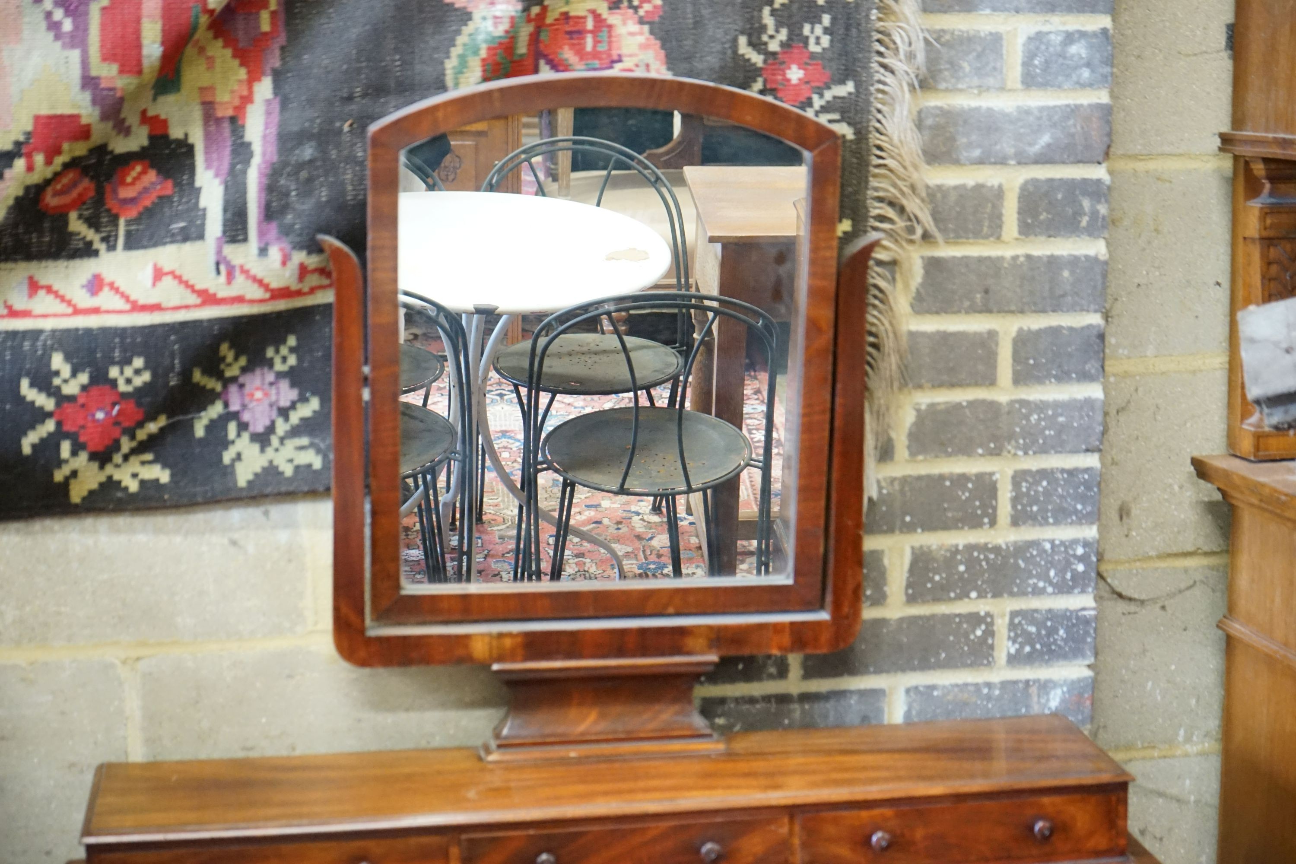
Please report the distance between the lens and the dark brick at pixel (910, 646). Roughly is fine. Use a full sentence. From the viewpoint of this photo, the dark brick at pixel (910, 646) is 2.3 m away.
Looking at this photo, what's the depth of the light brick at pixel (307, 705)? Roughly is fine. Use a full sentence. Relative to the camera, the light brick at pixel (307, 705) sits at a depth of 2.2 m.
The bevelled mirror glass at pixel (600, 353) is how far from the camera? Roughly is fine. Use a full sentence. The bevelled mirror glass at pixel (600, 353) appears at a camera distance of 2.0 m.
depth of the mahogany mirror frame at pixel (598, 611)
Roughly is fine. Use a full sentence. The mahogany mirror frame at pixel (598, 611) is at a depth of 2.1 m.
How much distance separates the camera from the spot at pixel (893, 441)? Roughly is fine. Use a full sentence. The image puts the spot at pixel (893, 441) at a depth of 2.2 m.
i need the depth for the spot at pixel (412, 24)
Roughly is fine. Use a full sentence. The distance from the camera to the spot at pixel (412, 24) is 2.0 m.
